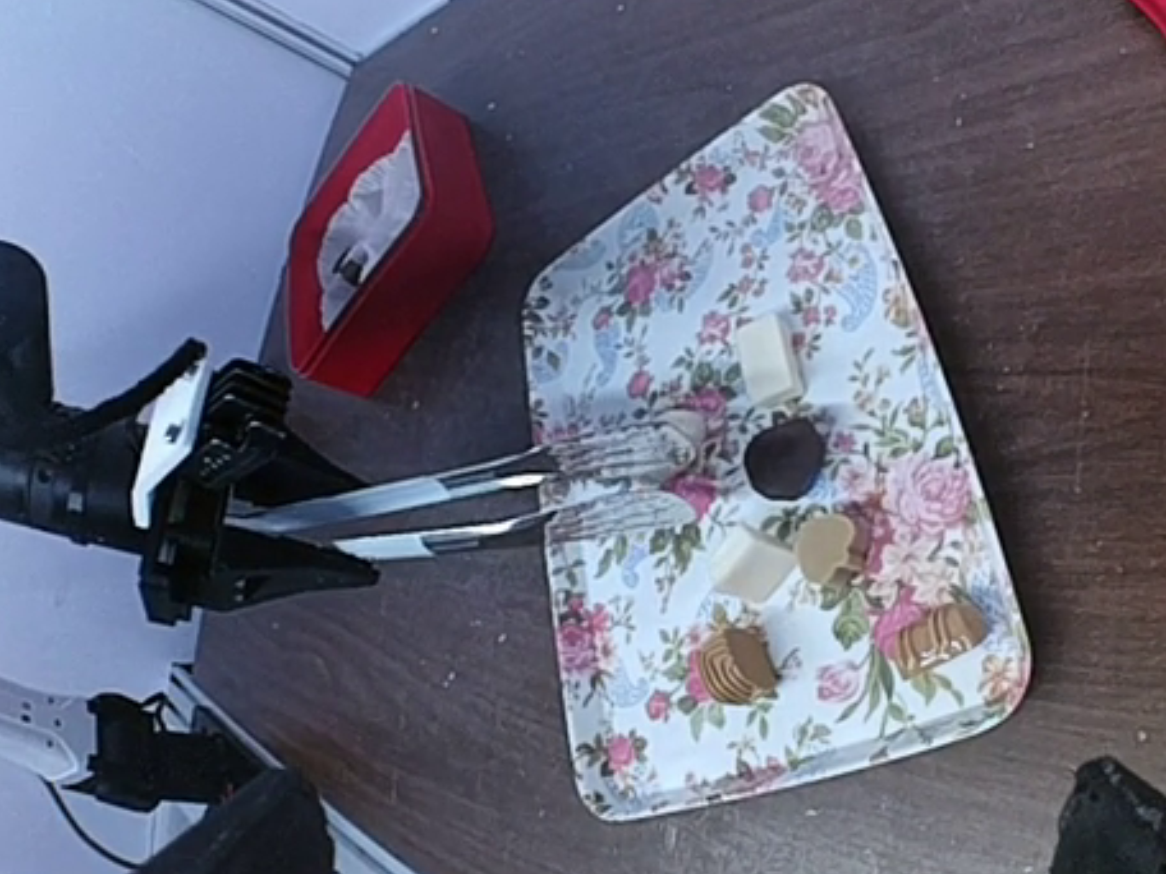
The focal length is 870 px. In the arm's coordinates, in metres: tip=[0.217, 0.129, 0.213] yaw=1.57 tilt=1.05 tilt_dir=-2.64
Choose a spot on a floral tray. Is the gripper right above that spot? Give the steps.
Floral tray: at (763, 223)
Where the gripper would land: (1113, 750)
Gap right in the picture ~ -0.116 m
Gap up in the picture ~ 0.245 m
Picture right, in the arm's axes = (cos(yaw), sin(yaw)) = (cos(1.57), sin(1.57)) = (0.001, 1.000)
Picture up, in the arm's axes = (-sin(yaw), cos(yaw)) = (-1.000, 0.001)
Move = gap right * picture right + gap up * picture up = -0.116 * (0.001, 1.000) + 0.245 * (-1.000, 0.001) = (-0.245, -0.116) m
New position = tip + move = (0.217, 0.129) + (-0.245, -0.116) = (-0.028, 0.013) m
Length of the move = sqrt((-0.245)**2 + (-0.116)**2) = 0.271 m
Lined up (within 0.02 m)? 0.271 >= 0.02, so no
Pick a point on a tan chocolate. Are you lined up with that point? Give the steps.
Tan chocolate: at (952, 627)
Where the gripper would land: (1113, 750)
Gap right in the picture ~ -0.045 m
Gap up in the picture ~ 0.048 m
Picture right, in the arm's axes = (cos(yaw), sin(yaw)) = (cos(1.57), sin(1.57)) = (0.001, 1.000)
Picture up, in the arm's axes = (-sin(yaw), cos(yaw)) = (-1.000, 0.001)
Move = gap right * picture right + gap up * picture up = -0.045 * (0.001, 1.000) + 0.048 * (-1.000, 0.001) = (-0.048, -0.045) m
New position = tip + move = (0.217, 0.129) + (-0.048, -0.045) = (0.169, 0.084) m
Length of the move = sqrt((-0.048)**2 + (-0.045)**2) = 0.066 m
Lined up (within 0.02 m)? 0.066 >= 0.02, so no
